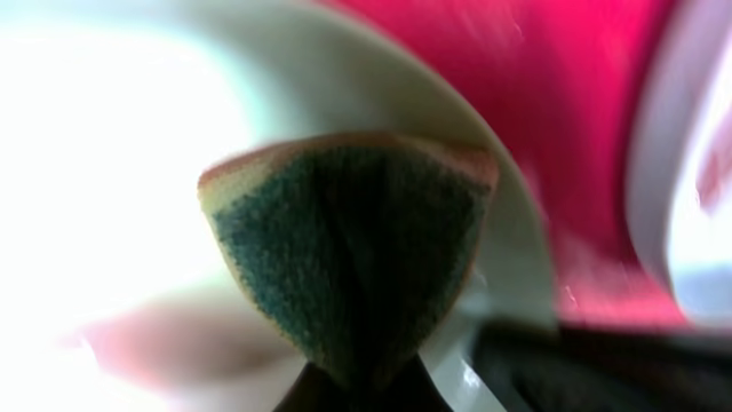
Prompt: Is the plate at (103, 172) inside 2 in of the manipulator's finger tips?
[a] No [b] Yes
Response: [a] No

